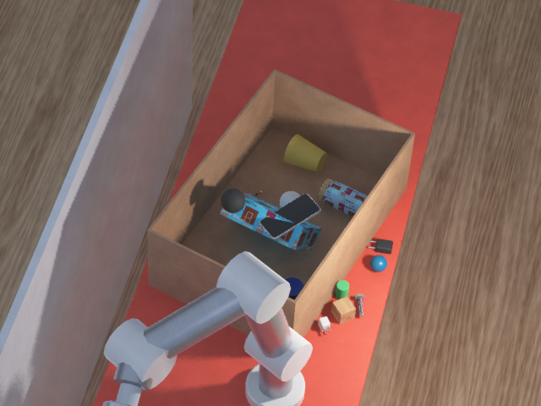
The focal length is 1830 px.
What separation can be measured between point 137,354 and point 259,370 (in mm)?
457

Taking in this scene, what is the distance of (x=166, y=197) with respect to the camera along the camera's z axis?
546.6 cm

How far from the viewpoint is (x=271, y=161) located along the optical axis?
4.709 meters

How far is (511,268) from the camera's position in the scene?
5.354 m

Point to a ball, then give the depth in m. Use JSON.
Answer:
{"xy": [232, 200], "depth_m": 4.381}

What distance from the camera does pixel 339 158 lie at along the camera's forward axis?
4723 mm

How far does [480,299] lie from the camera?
17.330 ft

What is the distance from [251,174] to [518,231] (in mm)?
1106

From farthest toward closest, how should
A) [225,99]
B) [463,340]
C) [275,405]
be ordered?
[463,340]
[225,99]
[275,405]

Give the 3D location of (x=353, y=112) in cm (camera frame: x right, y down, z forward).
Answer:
(20.8, -22.7, 456.0)

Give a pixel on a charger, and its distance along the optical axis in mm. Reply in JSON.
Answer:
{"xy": [383, 246], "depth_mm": 4531}

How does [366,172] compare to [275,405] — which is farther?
[366,172]

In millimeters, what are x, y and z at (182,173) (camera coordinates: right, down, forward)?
(-226, -75, 4677)

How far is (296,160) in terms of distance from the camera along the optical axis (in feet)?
15.265

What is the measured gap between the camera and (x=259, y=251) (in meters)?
4.530

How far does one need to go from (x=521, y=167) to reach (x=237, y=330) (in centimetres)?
153.2

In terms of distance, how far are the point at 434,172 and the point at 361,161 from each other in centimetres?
92.4

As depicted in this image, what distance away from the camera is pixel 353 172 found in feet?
15.417

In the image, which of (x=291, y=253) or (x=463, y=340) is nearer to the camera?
(x=291, y=253)
